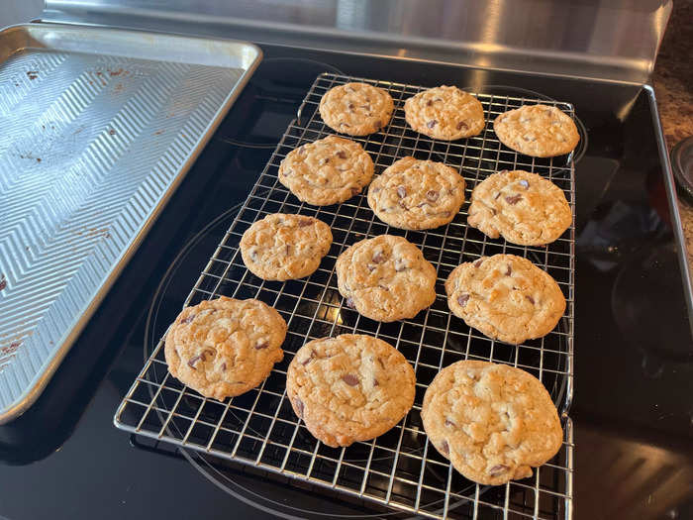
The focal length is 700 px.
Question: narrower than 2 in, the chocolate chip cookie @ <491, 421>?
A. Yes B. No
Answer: B

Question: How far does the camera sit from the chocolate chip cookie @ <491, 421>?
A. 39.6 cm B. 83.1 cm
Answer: A

